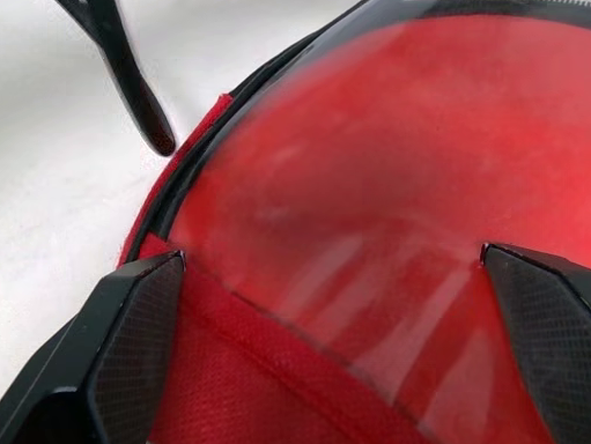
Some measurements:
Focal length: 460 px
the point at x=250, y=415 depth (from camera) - 0.088 m
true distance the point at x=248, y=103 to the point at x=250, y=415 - 0.083 m
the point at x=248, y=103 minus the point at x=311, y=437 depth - 0.046 m
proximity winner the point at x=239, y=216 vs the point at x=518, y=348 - the point at x=518, y=348
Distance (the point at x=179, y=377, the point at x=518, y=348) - 0.068 m
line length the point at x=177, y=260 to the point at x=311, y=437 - 0.045 m
